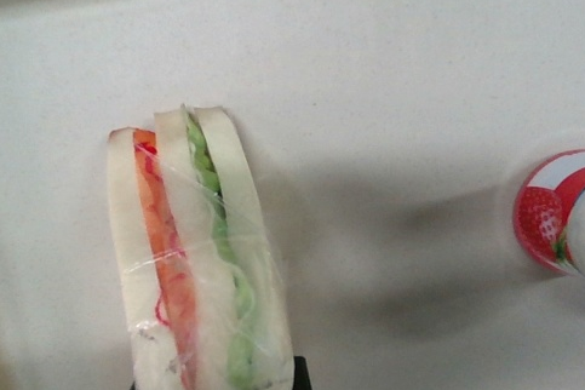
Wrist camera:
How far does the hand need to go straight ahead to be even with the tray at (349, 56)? ~3.6 cm.
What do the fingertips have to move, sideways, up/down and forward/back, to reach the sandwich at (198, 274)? Left by 0.4 cm, then up by 4.0 cm, then back by 3.1 cm.
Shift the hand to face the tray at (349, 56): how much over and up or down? Right by 4.9 cm, then up by 10.7 cm.
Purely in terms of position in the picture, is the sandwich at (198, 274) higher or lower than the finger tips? Higher.
